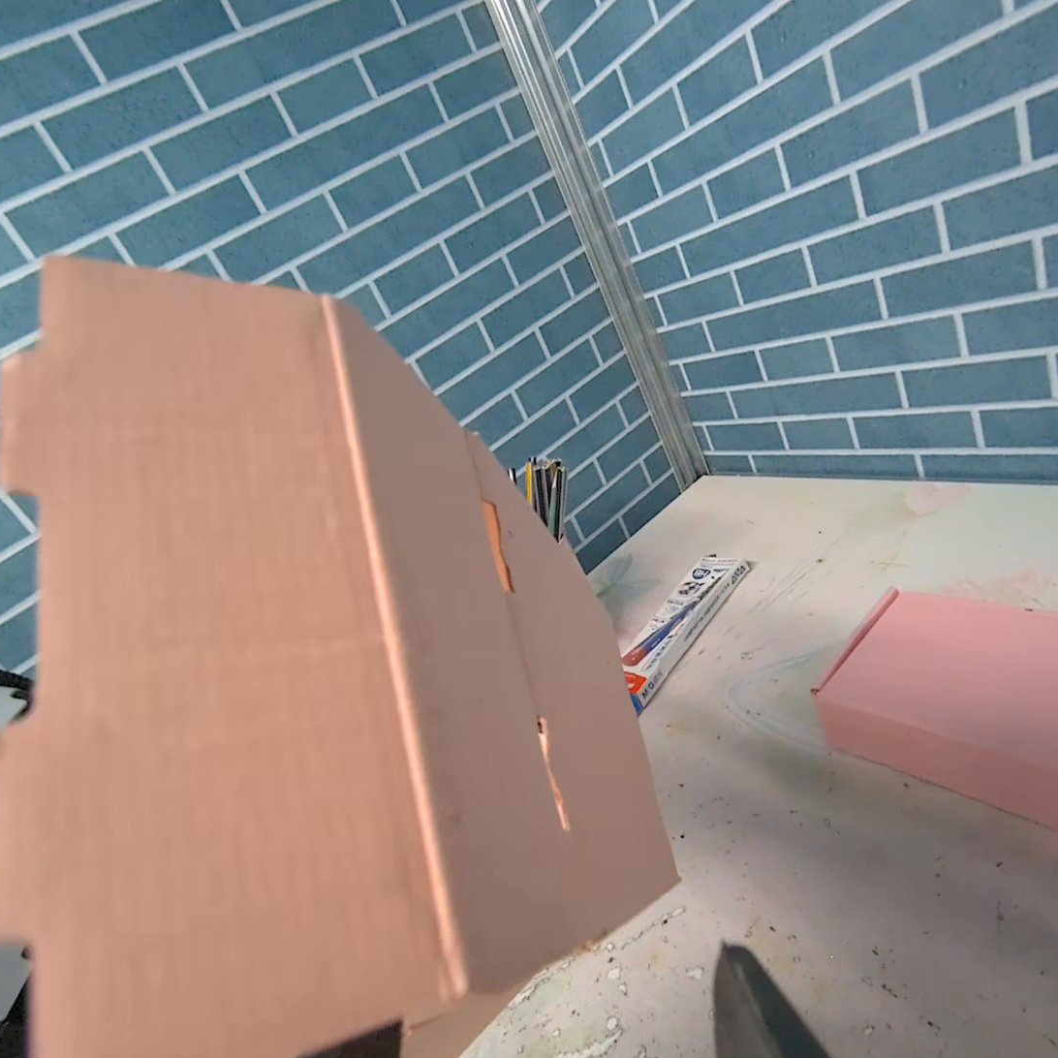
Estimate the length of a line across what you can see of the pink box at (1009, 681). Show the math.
Actual span ~ 11.0 cm
Endpoints: (967, 795), (1035, 611)
Apparent span = sqrt((1035 - 967)**2 + (795 - 611)**2) = 196 px
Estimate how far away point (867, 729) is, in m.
0.39
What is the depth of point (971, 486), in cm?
57.0
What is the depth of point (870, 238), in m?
0.56
